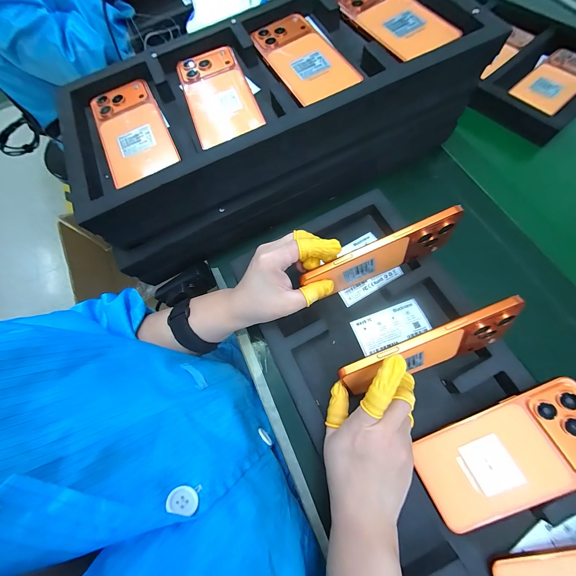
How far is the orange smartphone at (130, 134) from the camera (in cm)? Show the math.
Edges: (113, 89), (149, 176)
True span across the view ≈ 11.1 cm
Span in the image = √((149 - 113)² + (176 - 89)²) = 94 px
Focal length ≈ 250 px
Distance from the camera = focal length · true span / span in the image = 250 · 11.1 / 94 = 29.5 cm
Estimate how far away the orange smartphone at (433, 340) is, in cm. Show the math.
Edges: (343, 383), (524, 307)
True span across the view ≈ 18.4 cm
Span in the image = √((524 - 343)² + (383 - 307)²) = 196 px
Distance from the camera = focal length · true span / span in the image = 250 · 18.4 / 196 = 23.5 cm
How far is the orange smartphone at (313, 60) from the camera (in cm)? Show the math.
Edges: (276, 21), (336, 93)
True span across the view ≈ 11.3 cm
Span in the image = √((336 - 276)² + (93 - 21)²) = 94 px
Distance from the camera = focal length · true span / span in the image = 250 · 11.3 / 94 = 30.1 cm
